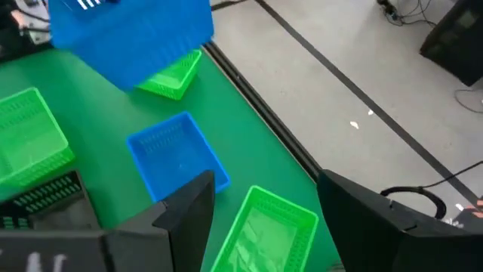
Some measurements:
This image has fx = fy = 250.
Query: What's the along-axis gap between the gripper tips and the blue basket at [171, 151]? Measure in meters.
Result: 0.313 m
Query: What's the along-axis gap between the gripper tips and the green basket at [267, 245]? Measure in meters.
Result: 0.209 m
Query: Should the hand be moved left or right to match up with the green basket at [267, 245]?
Result: right
Query: How big a vertical shift, in the tool frame, aims the gripper at the green basket at [267, 245]? Measure in meters.
Result: 0.242 m down
Query: Work out how far left or right the blue basket at [171, 151] is from the claw. Measure in meters.
Result: 0.140 m to the left
